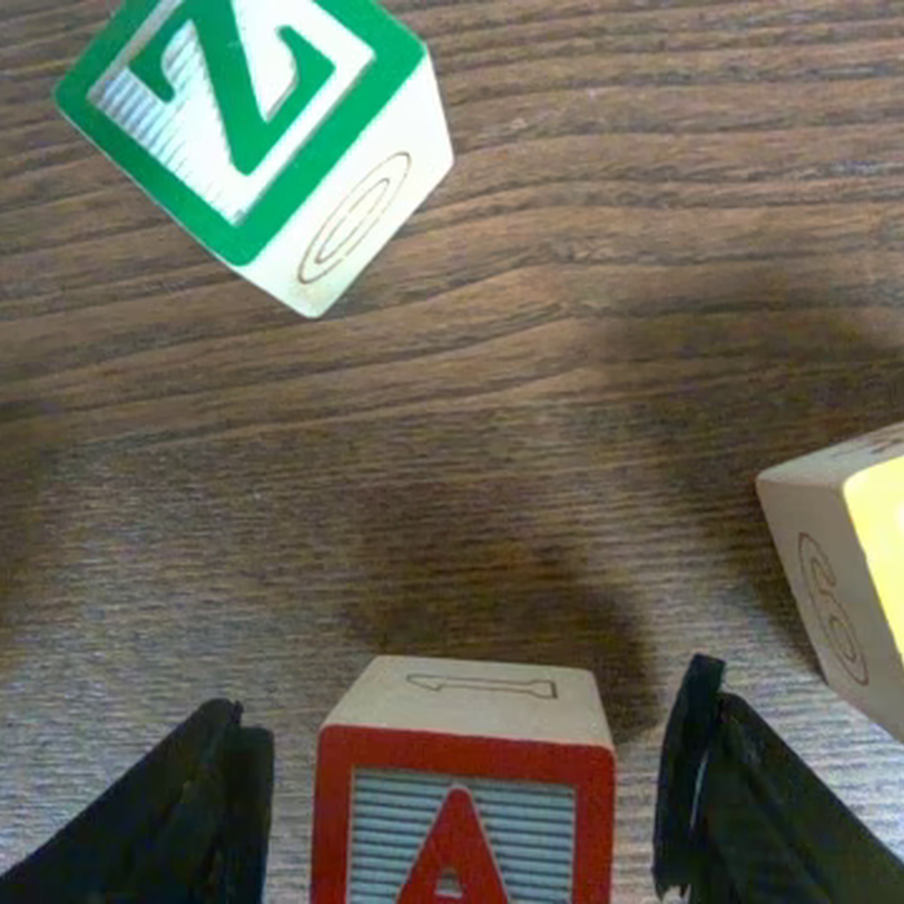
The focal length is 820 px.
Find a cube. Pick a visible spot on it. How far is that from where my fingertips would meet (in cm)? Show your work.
Where the fingertips would meet: pixel (418, 748), depth: about 9.5 cm
Cube: pixel (463, 752), depth: about 8.1 cm
Forward = object depth - fingertip depth = 8.1 - 9.5 = -1.4 cm
Right of the fingertips: about 0.5 cm
Down from the fingertips: about -0.5 cm
Total distance = sqrt(forward^2 + right^2 + down^2) = sqrt((-1.4)^2 + 0.5^2 + (-0.5)^2) = 1.6 cm
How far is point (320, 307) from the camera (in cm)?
11.5
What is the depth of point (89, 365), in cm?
12.2
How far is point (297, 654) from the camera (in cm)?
11.6
